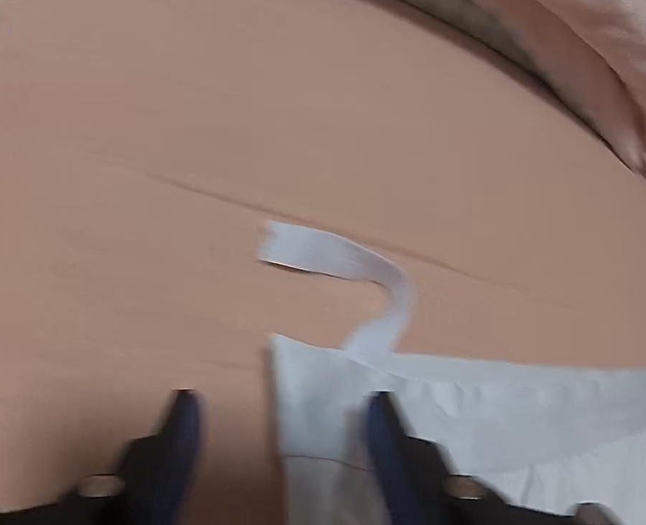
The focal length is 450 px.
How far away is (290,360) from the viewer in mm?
138

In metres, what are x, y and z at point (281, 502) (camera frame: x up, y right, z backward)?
(-0.069, -0.011, -0.114)

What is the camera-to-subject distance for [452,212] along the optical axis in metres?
0.215

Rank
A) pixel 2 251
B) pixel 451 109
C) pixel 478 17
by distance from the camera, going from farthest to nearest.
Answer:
pixel 478 17 > pixel 451 109 > pixel 2 251

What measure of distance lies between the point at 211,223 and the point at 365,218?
67mm

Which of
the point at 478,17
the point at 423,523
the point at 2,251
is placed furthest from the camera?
the point at 478,17

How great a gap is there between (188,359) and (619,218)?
14.26 inches

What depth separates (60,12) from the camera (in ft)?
0.617

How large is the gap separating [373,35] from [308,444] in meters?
0.281

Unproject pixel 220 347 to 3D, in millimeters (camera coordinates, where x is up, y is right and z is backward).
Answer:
(-26, -31, -132)

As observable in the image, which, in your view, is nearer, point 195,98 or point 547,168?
point 195,98

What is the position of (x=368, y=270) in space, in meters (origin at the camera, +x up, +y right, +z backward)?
(-0.003, 0.018, -0.172)

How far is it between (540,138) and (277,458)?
0.319 metres

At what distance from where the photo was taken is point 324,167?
194 mm

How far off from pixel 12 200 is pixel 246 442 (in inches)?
4.48

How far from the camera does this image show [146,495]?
0.070 metres

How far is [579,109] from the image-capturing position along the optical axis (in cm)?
42.8

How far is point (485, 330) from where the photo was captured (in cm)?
18.2

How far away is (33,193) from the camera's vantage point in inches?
5.16

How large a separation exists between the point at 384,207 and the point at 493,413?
9.9 centimetres

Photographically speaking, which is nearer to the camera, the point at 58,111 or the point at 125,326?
the point at 125,326

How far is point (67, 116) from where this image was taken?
154mm

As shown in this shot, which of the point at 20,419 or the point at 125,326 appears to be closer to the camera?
the point at 20,419
